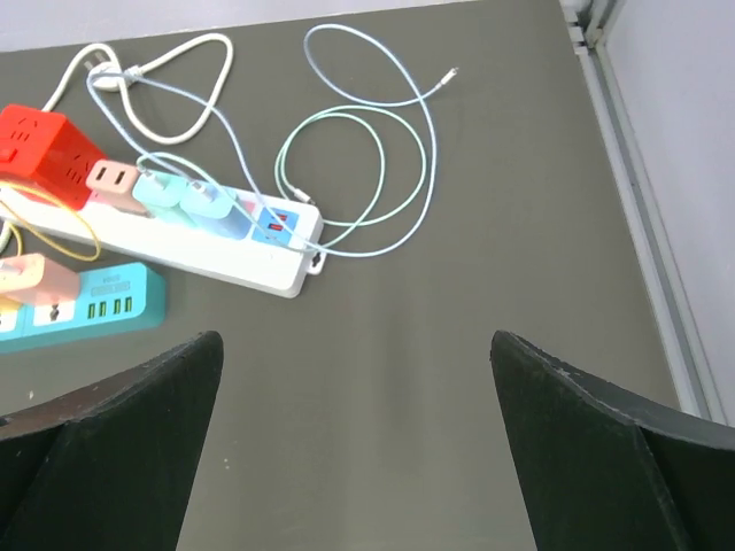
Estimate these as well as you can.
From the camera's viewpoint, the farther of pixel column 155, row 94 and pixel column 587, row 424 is pixel column 155, row 94.
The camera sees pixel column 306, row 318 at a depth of 38.0 centimetres.
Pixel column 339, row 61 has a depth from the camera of 48.1 centimetres.
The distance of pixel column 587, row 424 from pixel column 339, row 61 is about 47.9 centimetres.
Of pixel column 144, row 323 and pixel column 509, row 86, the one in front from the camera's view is pixel column 144, row 323.
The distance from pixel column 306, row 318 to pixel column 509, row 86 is 31.0 centimetres.
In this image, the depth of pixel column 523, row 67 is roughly 46.2 centimetres.
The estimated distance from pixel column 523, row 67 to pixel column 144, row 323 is 44.2 centimetres.
